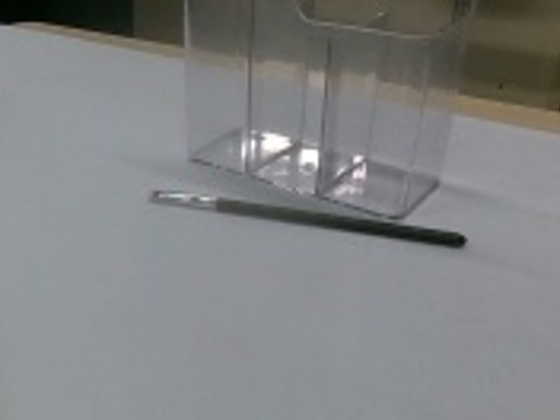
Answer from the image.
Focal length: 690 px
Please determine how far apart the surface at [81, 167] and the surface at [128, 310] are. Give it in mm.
139

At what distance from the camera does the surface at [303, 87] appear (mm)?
330

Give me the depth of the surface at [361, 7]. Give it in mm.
367

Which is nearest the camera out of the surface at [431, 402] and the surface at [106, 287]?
surface at [431, 402]

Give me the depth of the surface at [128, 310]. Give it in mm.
262

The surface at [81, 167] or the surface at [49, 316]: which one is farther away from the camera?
surface at [81, 167]

